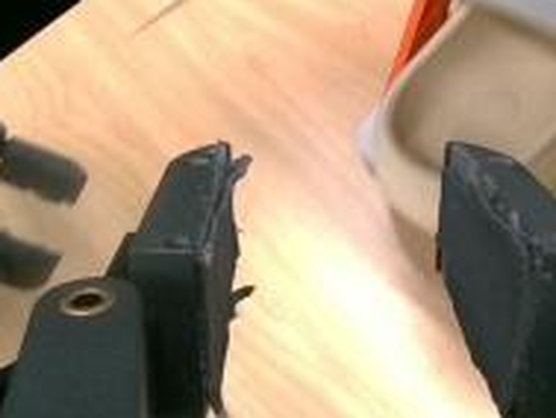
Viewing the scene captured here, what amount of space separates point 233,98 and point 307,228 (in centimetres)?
10.4

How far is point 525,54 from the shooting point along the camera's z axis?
297mm

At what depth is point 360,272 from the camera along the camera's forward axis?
0.309m

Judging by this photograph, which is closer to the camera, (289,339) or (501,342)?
(501,342)

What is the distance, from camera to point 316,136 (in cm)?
35.5

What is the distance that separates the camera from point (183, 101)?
39.7 cm

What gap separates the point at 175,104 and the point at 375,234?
0.523 feet

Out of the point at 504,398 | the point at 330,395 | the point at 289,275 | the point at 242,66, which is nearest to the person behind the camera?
the point at 504,398

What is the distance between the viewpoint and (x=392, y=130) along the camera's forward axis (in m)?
0.270

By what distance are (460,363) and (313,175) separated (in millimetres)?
123

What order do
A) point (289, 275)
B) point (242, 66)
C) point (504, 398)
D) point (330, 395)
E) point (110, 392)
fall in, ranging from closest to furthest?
point (110, 392)
point (504, 398)
point (330, 395)
point (289, 275)
point (242, 66)

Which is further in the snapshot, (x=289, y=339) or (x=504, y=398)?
(x=289, y=339)

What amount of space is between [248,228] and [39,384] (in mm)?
279

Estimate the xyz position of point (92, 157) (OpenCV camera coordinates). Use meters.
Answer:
(-0.114, -0.032, 0.395)

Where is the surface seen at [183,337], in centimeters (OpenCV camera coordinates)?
(-1.1, 1.5, 7.7)

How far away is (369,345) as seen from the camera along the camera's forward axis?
29.1 centimetres

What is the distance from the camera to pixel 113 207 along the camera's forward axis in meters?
0.371

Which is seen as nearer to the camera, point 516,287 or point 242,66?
point 516,287

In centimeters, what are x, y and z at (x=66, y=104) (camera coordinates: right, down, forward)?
(-14.2, -7.1, 42.6)

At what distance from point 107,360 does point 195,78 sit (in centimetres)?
35.7

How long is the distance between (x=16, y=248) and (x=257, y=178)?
131 millimetres

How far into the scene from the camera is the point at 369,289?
303 millimetres

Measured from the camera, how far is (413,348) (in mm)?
285
